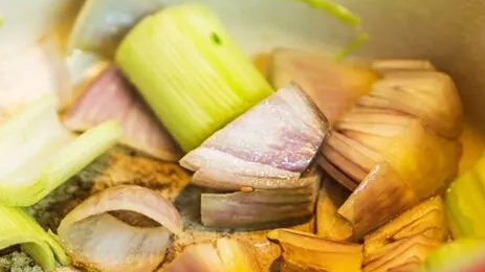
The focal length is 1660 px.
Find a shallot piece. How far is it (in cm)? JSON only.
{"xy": [265, 139], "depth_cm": 45.8}
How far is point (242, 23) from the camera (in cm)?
51.2
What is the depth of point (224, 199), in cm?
45.0
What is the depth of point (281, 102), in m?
0.466
